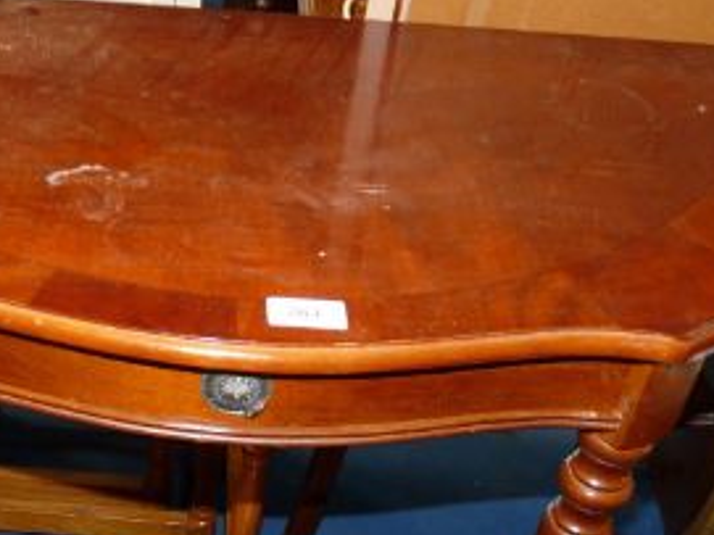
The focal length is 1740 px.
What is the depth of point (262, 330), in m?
1.124
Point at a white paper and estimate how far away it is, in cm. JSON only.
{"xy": [306, 312], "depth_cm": 114.0}
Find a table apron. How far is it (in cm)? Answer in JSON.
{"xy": [198, 417], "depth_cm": 118.8}
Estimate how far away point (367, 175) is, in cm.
127.3
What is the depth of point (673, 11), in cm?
171.7
